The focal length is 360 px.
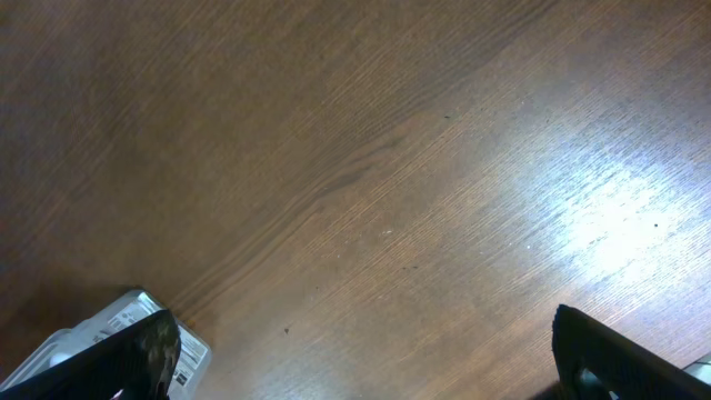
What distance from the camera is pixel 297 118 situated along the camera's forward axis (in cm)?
32.7

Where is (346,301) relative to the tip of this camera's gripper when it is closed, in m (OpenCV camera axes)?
(-0.006, 0.071, 0.276)

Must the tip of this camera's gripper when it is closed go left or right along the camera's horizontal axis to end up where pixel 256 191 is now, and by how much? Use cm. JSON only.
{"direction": "left", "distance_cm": 9.2}

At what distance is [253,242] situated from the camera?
1.177ft

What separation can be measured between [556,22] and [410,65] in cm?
12.4

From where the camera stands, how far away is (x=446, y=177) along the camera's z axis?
334 millimetres

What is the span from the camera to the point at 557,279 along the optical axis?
1.163ft

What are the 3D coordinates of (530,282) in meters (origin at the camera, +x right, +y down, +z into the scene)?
(0.177, 0.084, 0.356)

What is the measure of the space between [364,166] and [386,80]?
78 millimetres

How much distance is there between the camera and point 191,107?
0.329 m

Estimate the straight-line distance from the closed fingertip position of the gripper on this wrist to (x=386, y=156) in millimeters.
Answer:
250

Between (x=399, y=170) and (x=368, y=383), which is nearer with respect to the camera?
(x=399, y=170)

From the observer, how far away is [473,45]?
0.305 m

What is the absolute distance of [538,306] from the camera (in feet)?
1.188

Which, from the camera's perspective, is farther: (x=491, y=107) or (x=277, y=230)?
(x=277, y=230)

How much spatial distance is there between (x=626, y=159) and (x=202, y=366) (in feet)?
1.525

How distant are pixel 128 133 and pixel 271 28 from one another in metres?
0.168

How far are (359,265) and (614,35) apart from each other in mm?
300

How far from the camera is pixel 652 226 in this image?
0.336m

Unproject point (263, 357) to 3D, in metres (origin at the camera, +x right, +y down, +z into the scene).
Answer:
(-0.096, 0.173, 0.392)

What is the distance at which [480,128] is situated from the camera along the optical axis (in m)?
0.322

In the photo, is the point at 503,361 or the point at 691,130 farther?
the point at 503,361

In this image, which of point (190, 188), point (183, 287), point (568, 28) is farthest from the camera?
point (183, 287)

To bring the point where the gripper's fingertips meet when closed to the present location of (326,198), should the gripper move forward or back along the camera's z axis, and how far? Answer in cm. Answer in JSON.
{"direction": "forward", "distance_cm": 24.9}

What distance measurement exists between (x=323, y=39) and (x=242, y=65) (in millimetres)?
75

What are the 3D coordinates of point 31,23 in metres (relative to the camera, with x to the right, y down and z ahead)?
(-0.285, -0.155, 0.318)

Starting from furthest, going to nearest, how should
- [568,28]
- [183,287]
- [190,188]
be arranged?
[183,287] → [190,188] → [568,28]
